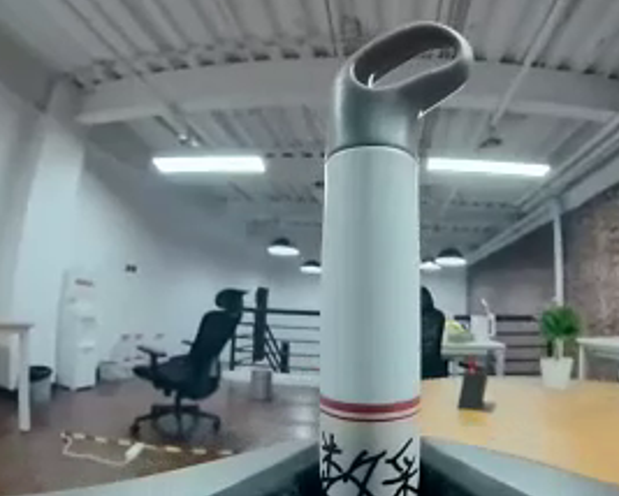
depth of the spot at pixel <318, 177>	5.747 metres
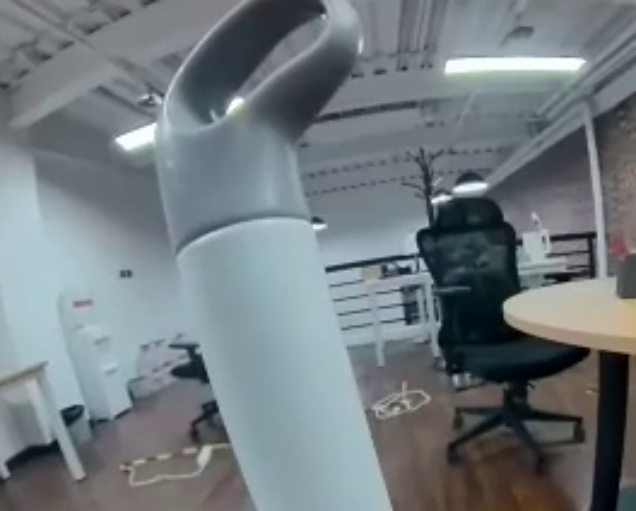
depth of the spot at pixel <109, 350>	3.823 metres
